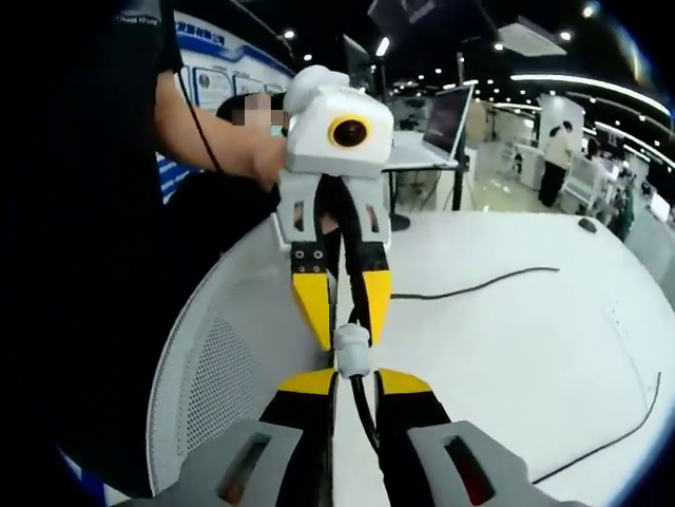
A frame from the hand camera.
Please tell me the depth of the gland located at column 350, row 350 as seen from the camera. -> 11.8 centimetres
How far does the surface at column 452, row 243 lie from the point of view of this shot? -> 47.4 centimetres
How far is the surface at column 452, row 243 located from the gland located at column 350, row 350? -> 44.1 centimetres
From the camera, how far is the surface at column 476, row 327? -> 29.0 centimetres
Could you check which is nearer to the camera, the surface at column 374, row 226 or the surface at column 199, row 296? -> the surface at column 374, row 226
